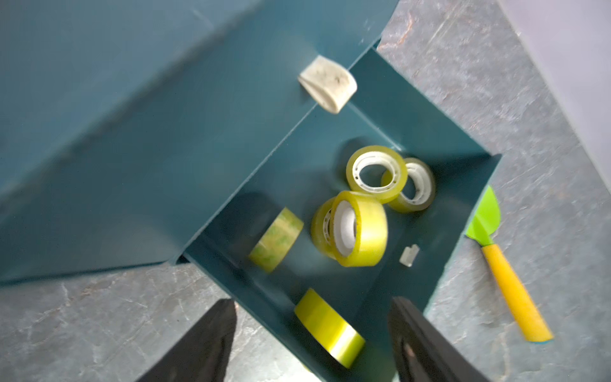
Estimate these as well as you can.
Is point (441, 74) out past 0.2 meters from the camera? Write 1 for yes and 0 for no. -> 1
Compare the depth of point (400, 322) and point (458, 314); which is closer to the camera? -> Point (400, 322).
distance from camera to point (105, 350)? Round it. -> 0.20 meters.
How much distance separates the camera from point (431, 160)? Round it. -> 0.24 meters.
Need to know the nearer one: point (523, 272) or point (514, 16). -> Point (523, 272).
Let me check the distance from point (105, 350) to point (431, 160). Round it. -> 0.38 meters.
